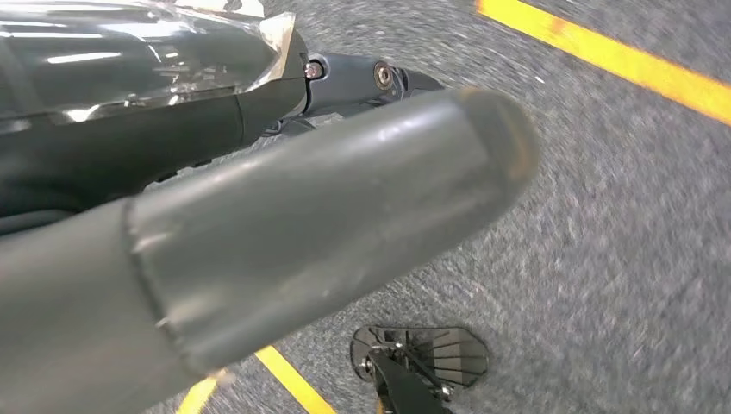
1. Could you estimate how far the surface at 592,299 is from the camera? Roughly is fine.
295mm
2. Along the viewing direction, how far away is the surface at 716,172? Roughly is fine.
271mm
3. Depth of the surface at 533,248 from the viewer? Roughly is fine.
311mm
